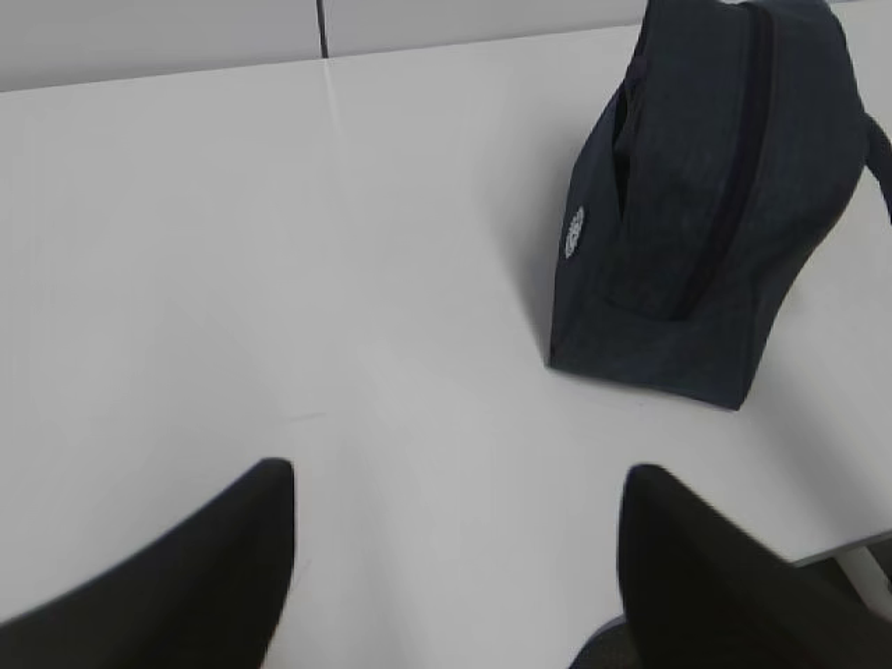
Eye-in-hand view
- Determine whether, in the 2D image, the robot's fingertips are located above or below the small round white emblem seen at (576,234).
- In the 2D image, the robot's fingertips are below the small round white emblem seen at (576,234).
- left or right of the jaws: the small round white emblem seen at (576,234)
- In the photo, the small round white emblem seen at (576,234) is found to the right of the gripper.
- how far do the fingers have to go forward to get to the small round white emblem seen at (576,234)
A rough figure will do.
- The fingertips would draw even with the small round white emblem seen at (576,234) after a forward move of 30 centimeters.
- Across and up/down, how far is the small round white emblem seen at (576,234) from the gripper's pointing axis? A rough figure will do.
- To center the small round white emblem seen at (576,234) on the tool axis, the gripper moves 7 centimeters to the right and 3 centimeters down.
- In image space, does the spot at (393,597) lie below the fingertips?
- Yes.
